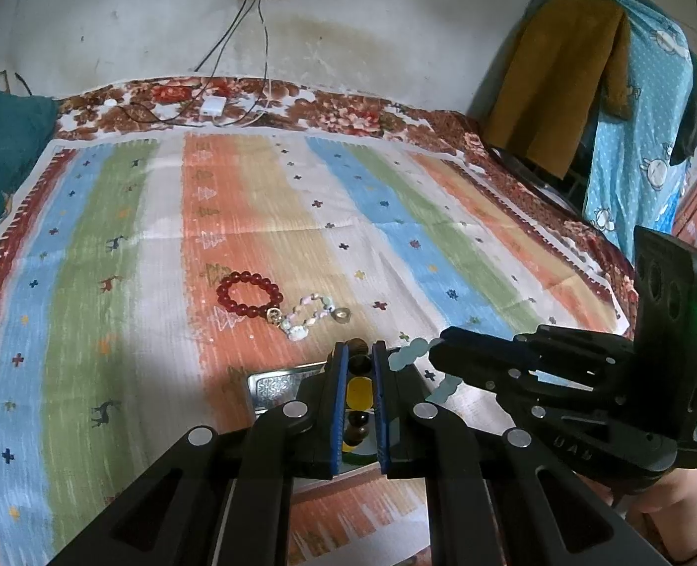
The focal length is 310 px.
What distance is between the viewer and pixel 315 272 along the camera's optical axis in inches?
15.76

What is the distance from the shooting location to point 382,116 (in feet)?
3.283

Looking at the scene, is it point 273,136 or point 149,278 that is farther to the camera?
point 273,136

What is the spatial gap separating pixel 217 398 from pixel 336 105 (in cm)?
99.6

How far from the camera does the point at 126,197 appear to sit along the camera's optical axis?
1.293 ft

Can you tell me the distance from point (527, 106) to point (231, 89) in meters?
1.200

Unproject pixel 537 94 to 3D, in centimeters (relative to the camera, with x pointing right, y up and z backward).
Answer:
(82.0, 82.7, -95.2)

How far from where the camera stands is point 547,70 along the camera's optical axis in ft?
2.842

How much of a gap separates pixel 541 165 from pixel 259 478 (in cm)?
127.0

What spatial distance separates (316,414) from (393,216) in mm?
522

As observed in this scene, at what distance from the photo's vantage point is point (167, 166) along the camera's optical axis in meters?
0.485

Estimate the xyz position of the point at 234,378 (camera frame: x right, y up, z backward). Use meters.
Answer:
(-0.107, -0.090, -0.263)

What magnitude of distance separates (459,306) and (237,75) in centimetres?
100.6

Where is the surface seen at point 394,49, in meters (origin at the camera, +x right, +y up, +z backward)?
(0.174, 0.918, -0.933)

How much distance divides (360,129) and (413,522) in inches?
39.47

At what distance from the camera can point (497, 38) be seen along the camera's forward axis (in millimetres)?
966

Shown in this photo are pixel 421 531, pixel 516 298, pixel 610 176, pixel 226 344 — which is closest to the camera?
pixel 421 531

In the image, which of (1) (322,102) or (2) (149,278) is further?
(1) (322,102)

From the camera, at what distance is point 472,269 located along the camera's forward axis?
0.520 metres

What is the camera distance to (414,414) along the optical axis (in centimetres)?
7.5

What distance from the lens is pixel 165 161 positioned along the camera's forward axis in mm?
492

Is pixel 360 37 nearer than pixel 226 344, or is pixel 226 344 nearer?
pixel 226 344

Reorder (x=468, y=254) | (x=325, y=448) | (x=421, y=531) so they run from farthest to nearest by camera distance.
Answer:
(x=468, y=254) → (x=421, y=531) → (x=325, y=448)
